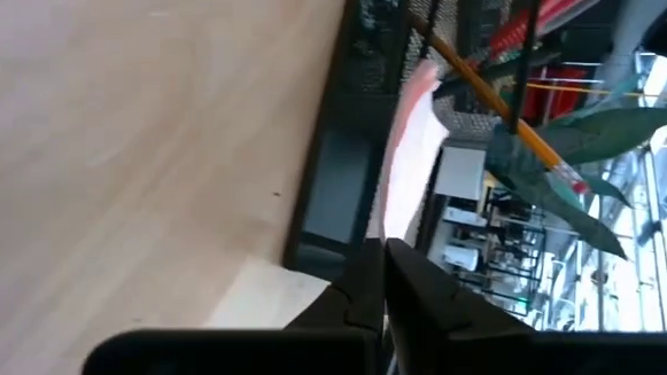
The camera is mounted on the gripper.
Relative to the camera, the orange pencil at (491, 95) sits at a depth of 22.8 cm.
Seen from the camera, the spot at pixel (285, 263) lies at a depth of 20.2 cm.
Comparing how far the spot at pixel (649, 299) and the spot at pixel (281, 142) are from the camera, the nearer is the spot at pixel (281, 142).
The spot at pixel (186, 81) appears at a camera distance of 12.4 cm.
The vector from the orange pencil at (491, 95) to the spot at pixel (285, 263) has a length of 16.1 cm.
